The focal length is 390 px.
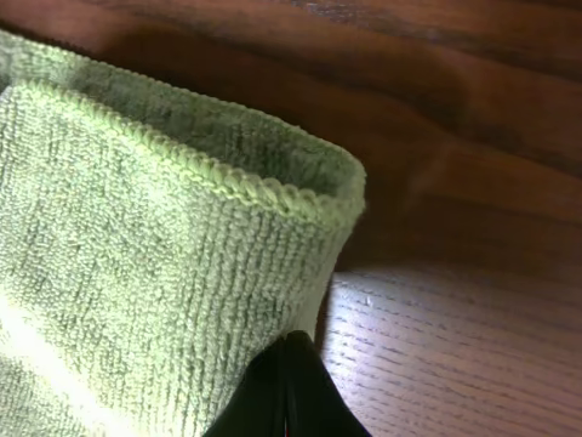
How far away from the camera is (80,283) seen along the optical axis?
4.29 inches

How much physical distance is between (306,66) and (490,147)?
0.05 m

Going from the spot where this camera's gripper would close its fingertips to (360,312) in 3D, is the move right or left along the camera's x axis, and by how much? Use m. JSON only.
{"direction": "right", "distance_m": 0.023}

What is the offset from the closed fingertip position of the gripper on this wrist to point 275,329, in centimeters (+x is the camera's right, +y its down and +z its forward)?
(-0.1, -0.9, -0.6)

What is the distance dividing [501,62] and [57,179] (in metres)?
0.12

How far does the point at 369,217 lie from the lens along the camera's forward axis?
10.6 centimetres

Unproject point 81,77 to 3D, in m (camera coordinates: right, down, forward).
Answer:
(-0.064, -0.043, 0.117)

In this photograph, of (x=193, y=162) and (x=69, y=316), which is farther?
(x=69, y=316)

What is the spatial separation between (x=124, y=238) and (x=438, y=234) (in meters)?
0.08

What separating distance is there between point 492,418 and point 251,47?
12.2 cm

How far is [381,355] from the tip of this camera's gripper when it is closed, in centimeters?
3.7

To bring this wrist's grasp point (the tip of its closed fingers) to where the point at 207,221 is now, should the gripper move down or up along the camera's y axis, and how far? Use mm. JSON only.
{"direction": "up", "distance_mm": 34}

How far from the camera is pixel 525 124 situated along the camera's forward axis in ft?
0.29

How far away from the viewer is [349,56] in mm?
95

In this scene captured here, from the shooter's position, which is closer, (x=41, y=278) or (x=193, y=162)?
(x=193, y=162)

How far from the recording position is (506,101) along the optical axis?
0.09m

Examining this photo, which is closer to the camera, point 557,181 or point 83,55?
point 557,181

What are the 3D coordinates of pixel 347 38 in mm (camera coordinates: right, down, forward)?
(13, -43, 94)

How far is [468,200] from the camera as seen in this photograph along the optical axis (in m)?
0.10

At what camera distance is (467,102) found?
9.1 cm

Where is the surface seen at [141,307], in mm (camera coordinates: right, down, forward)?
(-39, 23, 102)

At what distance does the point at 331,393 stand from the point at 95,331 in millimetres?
76

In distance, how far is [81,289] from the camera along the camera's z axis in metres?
0.11

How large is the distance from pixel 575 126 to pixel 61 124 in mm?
126

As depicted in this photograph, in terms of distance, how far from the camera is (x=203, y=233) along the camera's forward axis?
0.298ft
